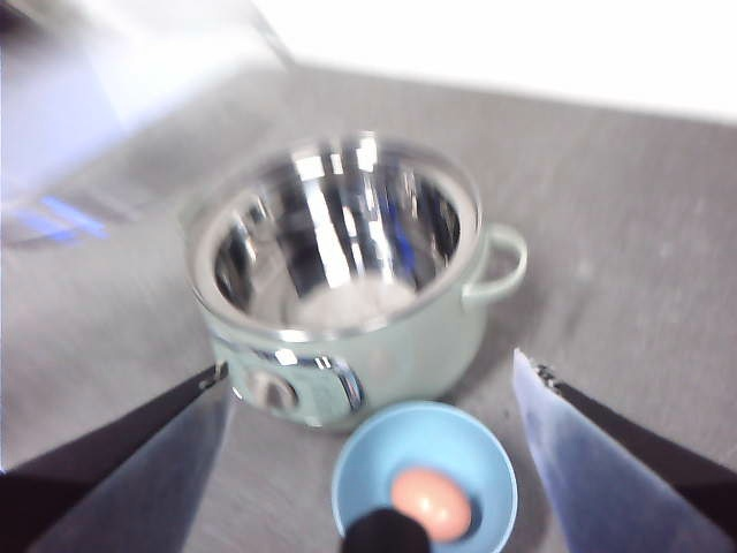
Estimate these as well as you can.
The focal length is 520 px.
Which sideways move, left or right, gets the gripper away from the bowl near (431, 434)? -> left
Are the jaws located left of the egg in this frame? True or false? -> true
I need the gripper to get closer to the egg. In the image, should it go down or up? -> down
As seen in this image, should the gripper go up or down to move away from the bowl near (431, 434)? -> up
